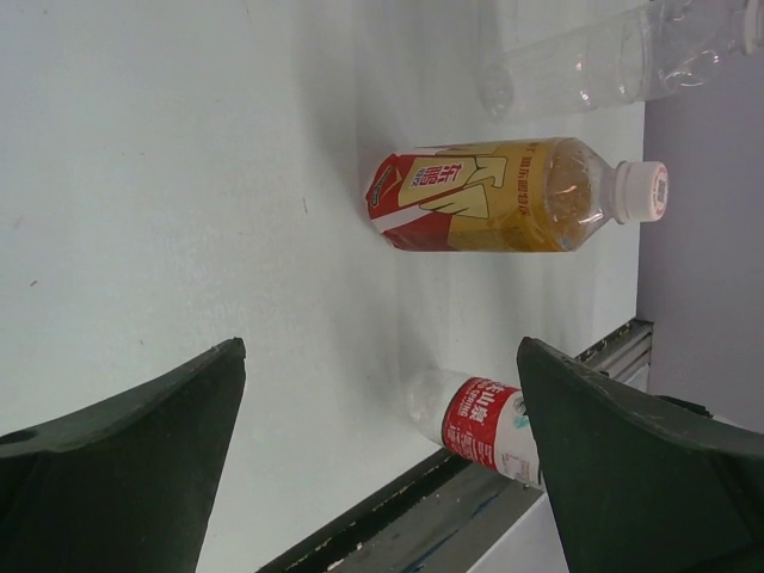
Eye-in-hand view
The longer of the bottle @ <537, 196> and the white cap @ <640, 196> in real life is the bottle.
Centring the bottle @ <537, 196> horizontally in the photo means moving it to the left.
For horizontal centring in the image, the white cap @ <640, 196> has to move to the left.
